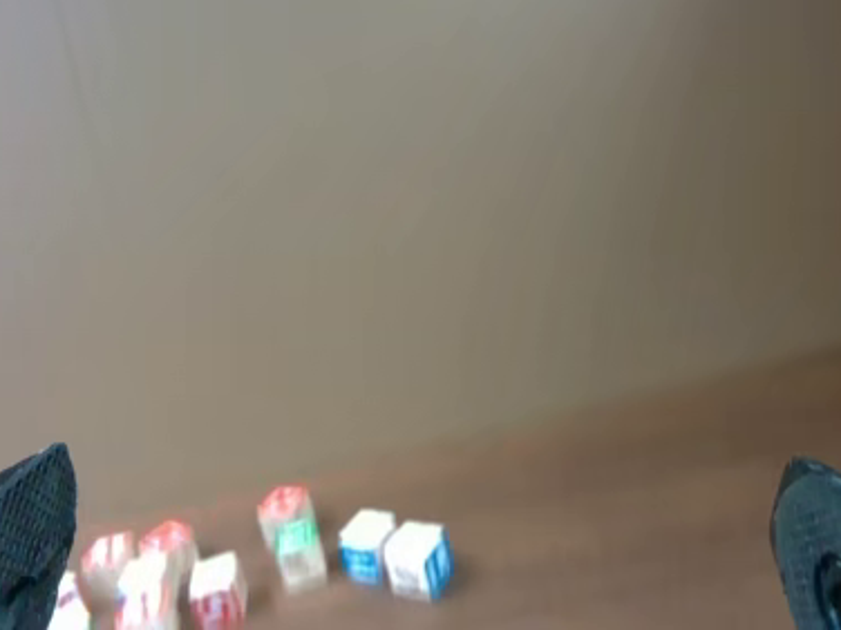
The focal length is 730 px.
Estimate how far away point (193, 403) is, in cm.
64.4
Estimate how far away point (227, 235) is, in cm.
61.7
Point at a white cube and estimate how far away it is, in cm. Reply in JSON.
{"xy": [419, 550], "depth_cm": 45.8}
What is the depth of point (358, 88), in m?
0.600
